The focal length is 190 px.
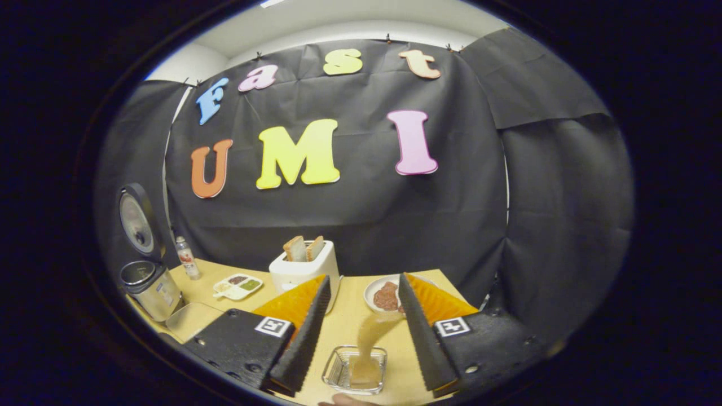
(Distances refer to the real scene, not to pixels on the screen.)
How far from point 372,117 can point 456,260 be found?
2.551 feet

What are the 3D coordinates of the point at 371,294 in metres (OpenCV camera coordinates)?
(0.028, 0.277, 0.447)

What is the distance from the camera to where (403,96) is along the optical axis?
2.162 feet

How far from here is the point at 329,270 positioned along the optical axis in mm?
435

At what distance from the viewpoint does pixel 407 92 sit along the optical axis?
656 millimetres

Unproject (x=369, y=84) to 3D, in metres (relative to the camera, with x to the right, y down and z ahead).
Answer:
(0.039, -0.636, 0.664)

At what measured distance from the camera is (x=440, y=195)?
0.673 m

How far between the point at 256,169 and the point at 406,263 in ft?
2.533

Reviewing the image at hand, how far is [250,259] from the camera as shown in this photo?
2.257 ft

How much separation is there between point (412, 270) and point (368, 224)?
300 millimetres

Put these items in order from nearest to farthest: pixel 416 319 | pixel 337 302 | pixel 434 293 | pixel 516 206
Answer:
pixel 416 319
pixel 434 293
pixel 337 302
pixel 516 206

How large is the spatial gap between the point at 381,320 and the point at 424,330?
1.153ft

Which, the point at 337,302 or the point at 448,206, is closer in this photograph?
the point at 337,302

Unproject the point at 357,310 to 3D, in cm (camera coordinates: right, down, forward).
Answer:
(-0.8, 29.6, 38.4)

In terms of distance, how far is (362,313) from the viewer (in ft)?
1.228

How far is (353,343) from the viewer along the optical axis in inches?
10.39

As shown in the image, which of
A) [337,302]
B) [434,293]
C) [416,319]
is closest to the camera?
[416,319]

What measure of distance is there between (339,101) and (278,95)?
309 millimetres

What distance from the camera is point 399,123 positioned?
655mm

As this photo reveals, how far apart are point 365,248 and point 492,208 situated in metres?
0.591

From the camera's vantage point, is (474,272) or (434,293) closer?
(434,293)

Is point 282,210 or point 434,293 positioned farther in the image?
point 282,210

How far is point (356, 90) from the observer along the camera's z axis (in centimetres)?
66.8
